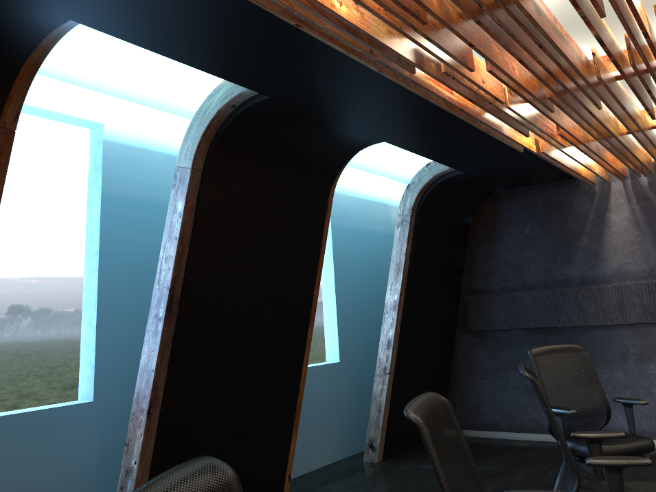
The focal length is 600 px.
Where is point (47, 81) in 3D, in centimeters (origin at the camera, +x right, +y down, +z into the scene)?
(-225, -131, 469)

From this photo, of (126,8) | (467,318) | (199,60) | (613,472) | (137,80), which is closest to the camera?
(126,8)

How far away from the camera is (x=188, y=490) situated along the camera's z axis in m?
1.45

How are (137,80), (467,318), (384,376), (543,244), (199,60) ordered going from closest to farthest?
(199,60)
(137,80)
(384,376)
(543,244)
(467,318)

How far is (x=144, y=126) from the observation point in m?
5.43

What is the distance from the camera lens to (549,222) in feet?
25.1

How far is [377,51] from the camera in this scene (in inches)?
122

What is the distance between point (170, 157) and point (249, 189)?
4.37 ft

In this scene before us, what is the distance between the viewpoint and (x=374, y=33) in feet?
9.68

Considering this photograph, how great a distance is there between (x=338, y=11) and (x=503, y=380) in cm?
629

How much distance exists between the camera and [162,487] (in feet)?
4.54

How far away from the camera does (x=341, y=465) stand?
702 centimetres

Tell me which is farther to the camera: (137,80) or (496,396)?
(496,396)

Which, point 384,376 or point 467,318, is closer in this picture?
point 384,376

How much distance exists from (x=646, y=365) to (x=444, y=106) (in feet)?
15.1

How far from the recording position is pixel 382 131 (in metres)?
4.96

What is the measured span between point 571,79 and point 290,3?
6.67 ft

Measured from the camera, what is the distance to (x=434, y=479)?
20.3 ft

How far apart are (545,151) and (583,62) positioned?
6.21 feet

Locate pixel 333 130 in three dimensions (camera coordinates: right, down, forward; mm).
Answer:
(45, -939, 4831)

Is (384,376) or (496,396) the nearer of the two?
(384,376)

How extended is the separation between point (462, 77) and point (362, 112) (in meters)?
0.96

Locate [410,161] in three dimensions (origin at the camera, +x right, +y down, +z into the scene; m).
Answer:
(1.12, -1.15, 8.12)
